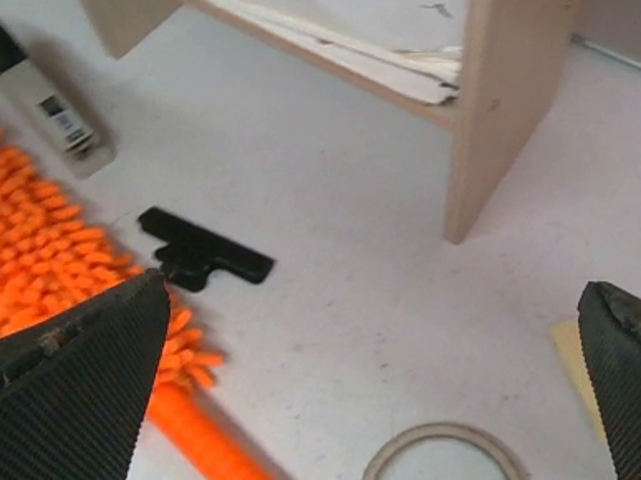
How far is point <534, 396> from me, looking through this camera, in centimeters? about 38.8 centimeters
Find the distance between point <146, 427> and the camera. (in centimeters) about 40.3 centimeters
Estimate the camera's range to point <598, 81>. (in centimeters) about 49.9 centimeters
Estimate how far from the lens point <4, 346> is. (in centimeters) about 10.5 centimeters
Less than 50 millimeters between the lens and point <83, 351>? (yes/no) no
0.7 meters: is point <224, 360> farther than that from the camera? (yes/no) no
